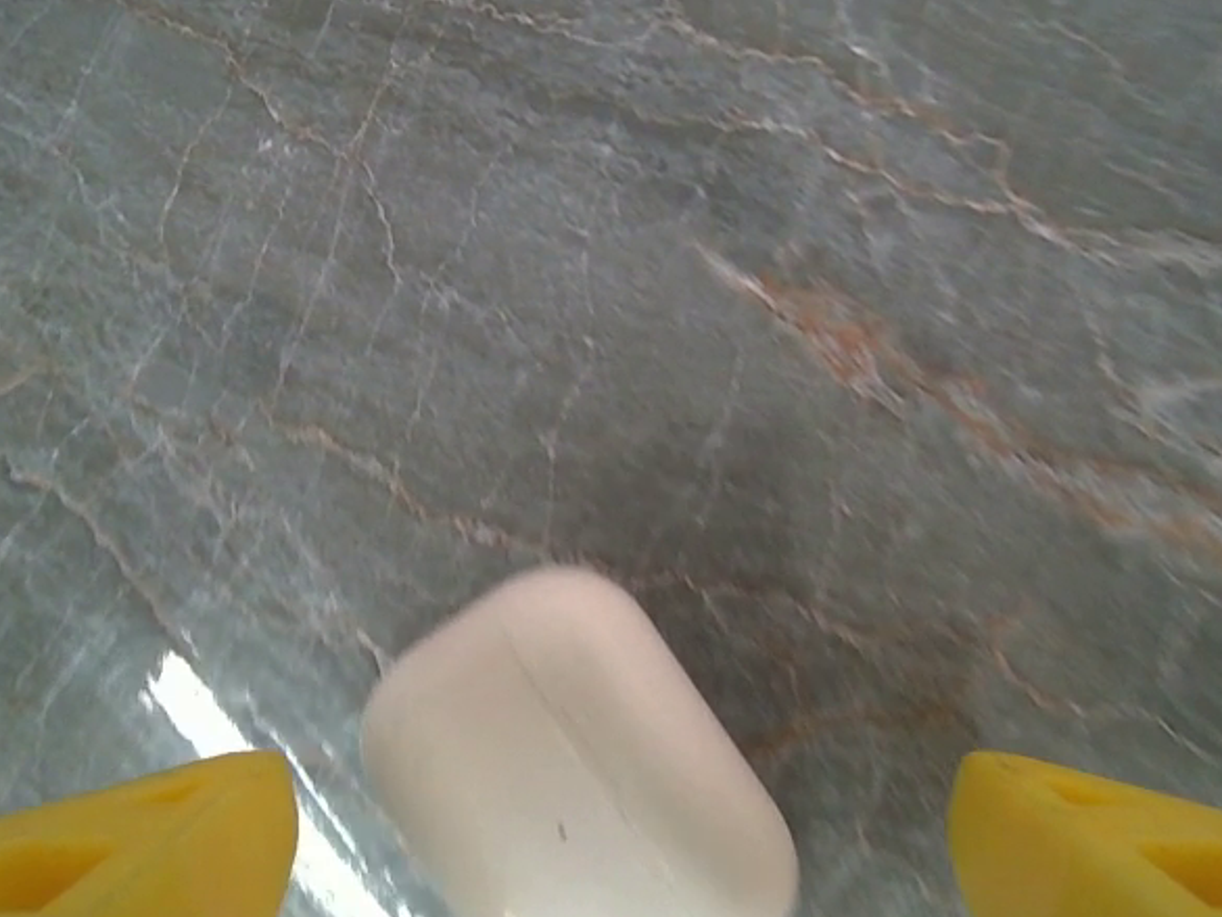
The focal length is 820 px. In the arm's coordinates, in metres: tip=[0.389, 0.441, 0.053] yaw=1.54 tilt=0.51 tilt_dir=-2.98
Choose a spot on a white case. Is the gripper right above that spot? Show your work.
White case: pixel (579, 782)
Spot straight below the gripper: (629, 763)
Error right in the image ≈ -0.006 m
Error up in the image ≈ -0.003 m
Image right, in the arm's axes = (cos(yaw), sin(yaw)) = (cos(1.54), sin(1.54)) = (0.031, 1.000)
Image up, in the arm's axes = (-sin(yaw), cos(yaw)) = (-1.000, 0.031)
Move = error right × image right + error up × image up = -0.006 × (0.031, 1.000) + (-0.003) × (-1.000, 0.031) = (0.003, -0.006) m
Target = tip + move = (0.389, 0.441) + (0.003, -0.006) = (0.392, 0.435) m
Distance to move = √(0.003² + (-0.006)²) = 0.007 m
Lined up (within 0.02 m)? 0.007 < 0.02, so yes
